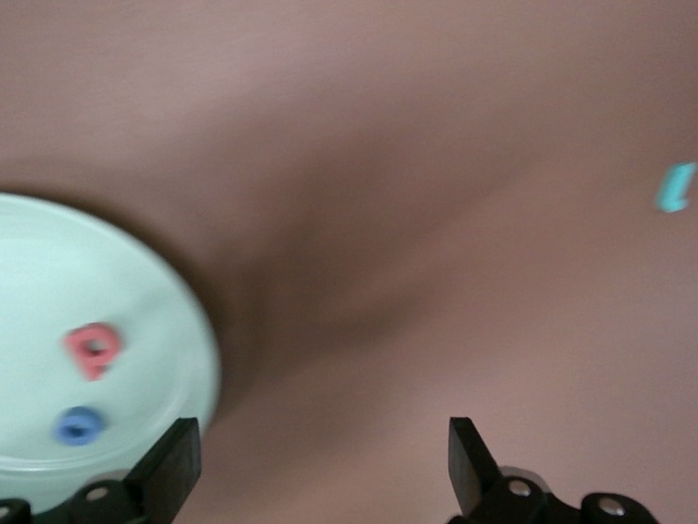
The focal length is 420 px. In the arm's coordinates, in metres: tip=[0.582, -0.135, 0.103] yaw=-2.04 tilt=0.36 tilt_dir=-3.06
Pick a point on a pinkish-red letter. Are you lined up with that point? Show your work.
Pinkish-red letter: at (93, 349)
Going straight down, the gripper lands at: (301, 300)
Gap right in the image ≈ -0.121 m
Gap up in the image ≈ -0.013 m
Image right, in the arm's axes = (cos(yaw), sin(yaw)) = (cos(-2.04), sin(-2.04)) = (-0.452, -0.892)
Image up, in the arm's axes = (-sin(yaw), cos(yaw)) = (0.892, -0.452)
Move = gap right · image right + gap up · image up = -0.121 · (-0.452, -0.892) + (-0.013) · (0.892, -0.452) = (0.043, 0.114) m
Goal = tip + move = (0.582, -0.135) + (0.043, 0.114) = (0.625, -0.021) m
Distance to move = √(0.043² + 0.114²) = 0.122 m
Lined up (within 0.02 m)? 0.122 ≥ 0.02, so no
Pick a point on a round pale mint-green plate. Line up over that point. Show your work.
Round pale mint-green plate: at (165, 317)
Going straight down, the gripper lands at: (301, 300)
Gap right in the image ≈ -0.078 m
Gap up in the image ≈ 0.004 m
Image right, in the arm's axes = (cos(yaw), sin(yaw)) = (cos(-2.04), sin(-2.04)) = (-0.452, -0.892)
Image up, in the arm's axes = (-sin(yaw), cos(yaw)) = (0.892, -0.452)
Move = gap right · image right + gap up · image up = -0.078 · (-0.452, -0.892) + 0.004 · (0.892, -0.452) = (0.039, 0.068) m
Goal = tip + move = (0.582, -0.135) + (0.039, 0.068) = (0.621, -0.067) m
Distance to move = √(0.039² + 0.068²) = 0.078 m
Lined up before the move (within 0.02 m)? 0.078 ≥ 0.02, so no
